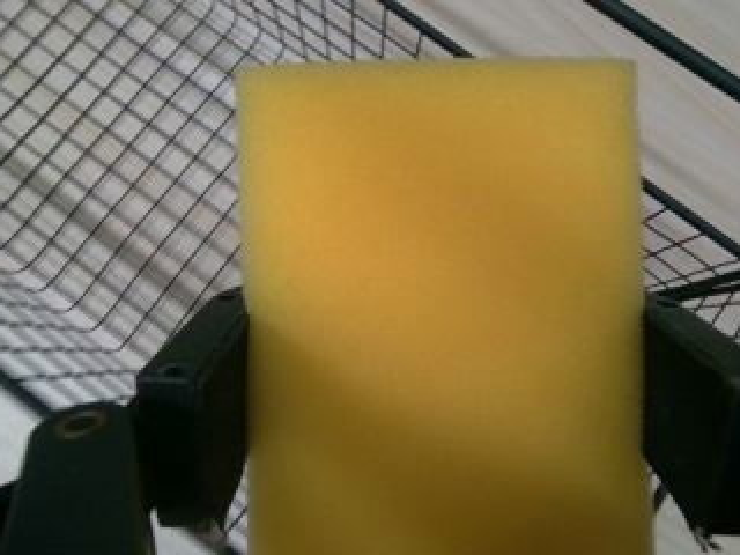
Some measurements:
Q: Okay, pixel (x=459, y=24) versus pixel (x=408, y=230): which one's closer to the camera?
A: Going with pixel (x=408, y=230).
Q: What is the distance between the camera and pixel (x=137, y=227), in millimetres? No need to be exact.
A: Close to 214 mm.
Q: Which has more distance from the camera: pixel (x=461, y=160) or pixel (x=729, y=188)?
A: Pixel (x=729, y=188) is farther.
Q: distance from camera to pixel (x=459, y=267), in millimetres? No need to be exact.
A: 80 mm or so.
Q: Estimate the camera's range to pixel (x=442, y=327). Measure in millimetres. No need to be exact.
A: Close to 80 mm.
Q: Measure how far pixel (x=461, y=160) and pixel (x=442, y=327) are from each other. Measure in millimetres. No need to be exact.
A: Roughly 27 mm.
